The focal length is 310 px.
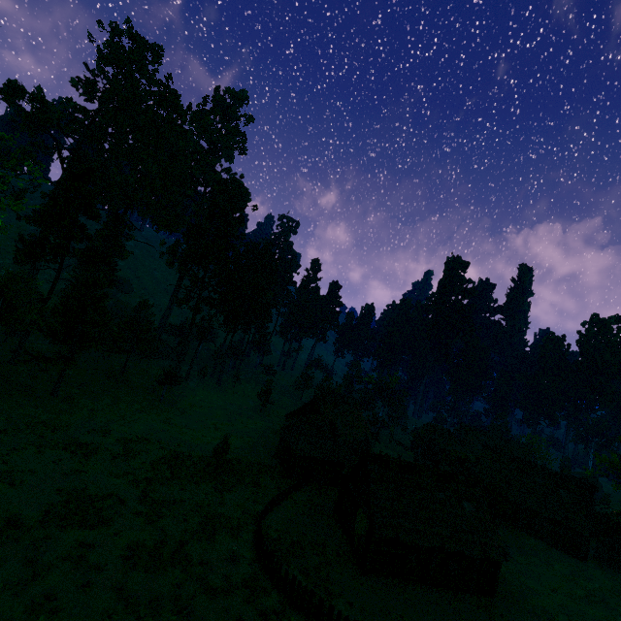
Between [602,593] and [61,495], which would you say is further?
[602,593]

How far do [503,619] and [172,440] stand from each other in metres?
33.1

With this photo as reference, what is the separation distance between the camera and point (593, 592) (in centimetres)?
2820

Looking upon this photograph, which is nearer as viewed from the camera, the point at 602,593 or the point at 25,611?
the point at 25,611

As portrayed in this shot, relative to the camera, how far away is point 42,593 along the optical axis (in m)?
14.2

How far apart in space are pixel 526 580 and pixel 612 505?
57128 mm

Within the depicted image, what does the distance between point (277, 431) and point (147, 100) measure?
63.6 meters

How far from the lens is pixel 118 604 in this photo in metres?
14.8

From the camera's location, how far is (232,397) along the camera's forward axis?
60.1 m

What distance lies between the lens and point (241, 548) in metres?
20.8

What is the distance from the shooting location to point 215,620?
1420 centimetres

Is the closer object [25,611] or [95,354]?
[25,611]

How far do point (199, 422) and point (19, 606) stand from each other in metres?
28.4

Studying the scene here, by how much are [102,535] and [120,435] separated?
47.9ft

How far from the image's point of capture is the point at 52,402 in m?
32.9

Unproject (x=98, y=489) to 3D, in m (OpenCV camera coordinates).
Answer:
(-15.69, 13.25, 22.98)

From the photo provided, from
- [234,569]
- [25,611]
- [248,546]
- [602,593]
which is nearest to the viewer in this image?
[25,611]

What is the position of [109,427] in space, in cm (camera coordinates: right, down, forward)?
(-2134, 1239, 3291)

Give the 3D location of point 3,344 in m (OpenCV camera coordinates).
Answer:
(-40.00, 4.49, 40.44)

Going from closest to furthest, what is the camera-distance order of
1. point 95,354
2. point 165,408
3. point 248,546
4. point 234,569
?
point 234,569, point 248,546, point 165,408, point 95,354

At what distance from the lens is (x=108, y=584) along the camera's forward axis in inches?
616

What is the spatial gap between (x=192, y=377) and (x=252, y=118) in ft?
192

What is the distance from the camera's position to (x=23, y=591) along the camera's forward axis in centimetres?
1409
